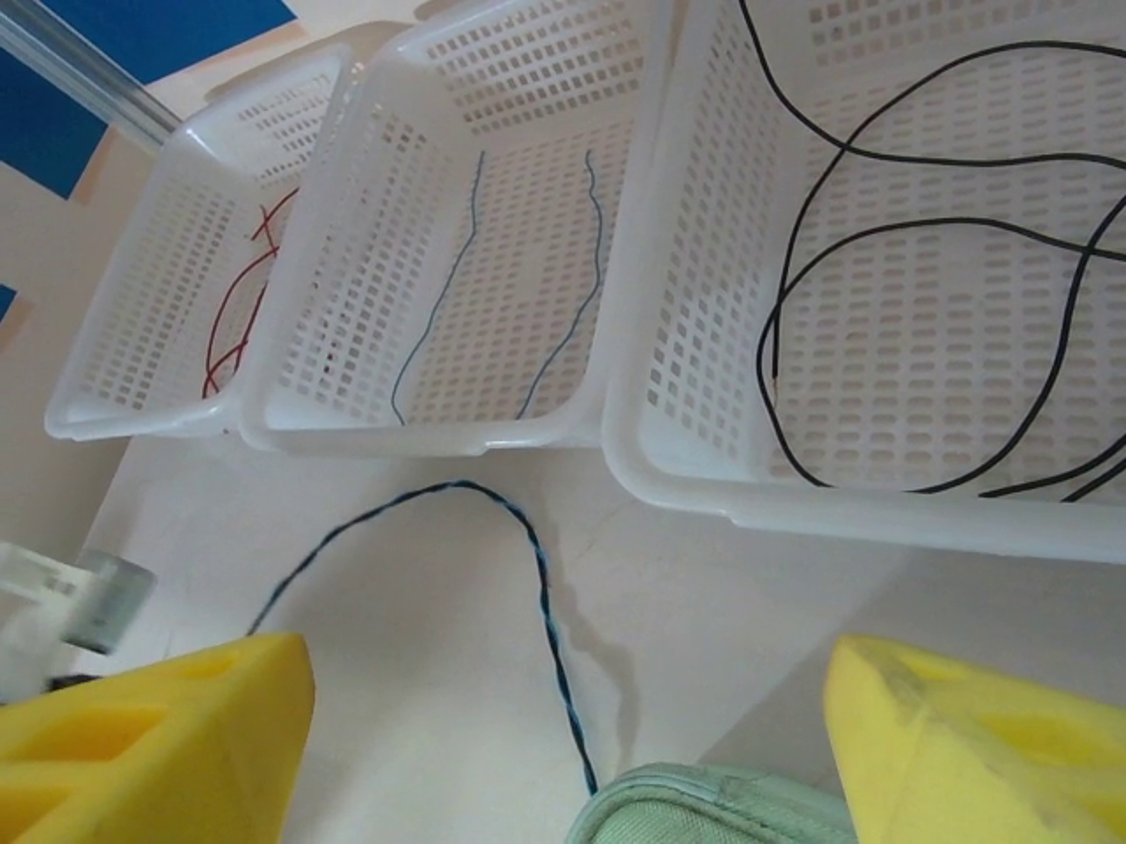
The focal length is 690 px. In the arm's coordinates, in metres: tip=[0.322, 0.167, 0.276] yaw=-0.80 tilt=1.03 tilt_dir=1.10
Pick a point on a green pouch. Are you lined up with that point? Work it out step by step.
Green pouch: pixel (662, 804)
Going straight down, the gripper lands at: (847, 745)
Error right in the image ≈ -0.055 m
Error up in the image ≈ -0.022 m
Image right, in the arm's axes = (cos(yaw), sin(yaw)) = (cos(-0.80), sin(-0.80)) = (0.697, -0.717)
Image up, in the arm's axes = (-sin(yaw), cos(yaw)) = (0.717, 0.697)
Move = error right * image right + error up * image up = -0.055 * (0.697, -0.717) + (-0.022) * (0.717, 0.697) = (-0.054, 0.024) m
New position = tip + move = (0.322, 0.167) + (-0.054, 0.024) = (0.268, 0.191) m
Distance to move = sqrt((-0.054)^2 + 0.024^2) = 0.059 m
Lined up (within 0.02 m)? 0.059 >= 0.02, so no
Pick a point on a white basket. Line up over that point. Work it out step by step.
White basket: pixel (921, 334)
Going straight down, the gripper lands at: (847, 745)
Error right in the image ≈ 0.067 m
Error up in the image ≈ 0.187 m
Image right, in the arm's axes = (cos(yaw), sin(yaw)) = (cos(-0.80), sin(-0.80)) = (0.697, -0.717)
Image up, in the arm's axes = (-sin(yaw), cos(yaw)) = (0.717, 0.697)
Move = error right * image right + error up * image up = 0.067 * (0.697, -0.717) + 0.187 * (0.717, 0.697) = (0.181, 0.082) m
New position = tip + move = (0.322, 0.167) + (0.181, 0.082) = (0.503, 0.249) m
Distance to move = sqrt(0.181^2 + 0.082^2) = 0.199 m
Already lined up (within 0.02 m)? 0.199 >= 0.02, so no
